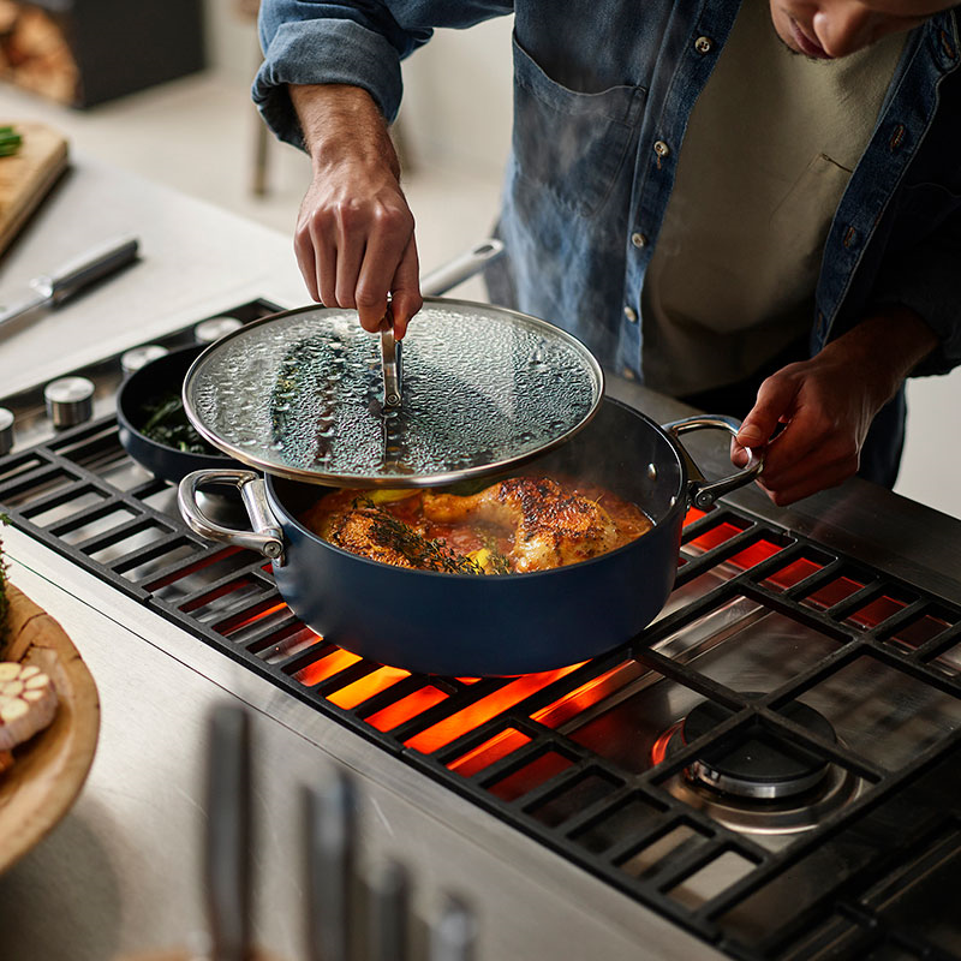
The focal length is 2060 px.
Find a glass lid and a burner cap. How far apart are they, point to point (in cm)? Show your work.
Glass lid: pixel (440, 406), depth ~ 139.3 cm
Burner cap: pixel (758, 756), depth ~ 131.7 cm
Difference in the image plane ~ 30.5 cm
Depth difference = 139.3 - 131.7 = 7.6 cm
Distance = sqrt(difference in the image plane**2 + depth difference**2) = sqrt(30.5**2 + 7.6**2) = 31.4 cm
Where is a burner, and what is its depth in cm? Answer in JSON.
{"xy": [758, 775], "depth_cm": 129.5}
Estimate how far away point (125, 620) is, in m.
1.416
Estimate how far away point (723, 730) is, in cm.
131.0
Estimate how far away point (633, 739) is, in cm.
135.3
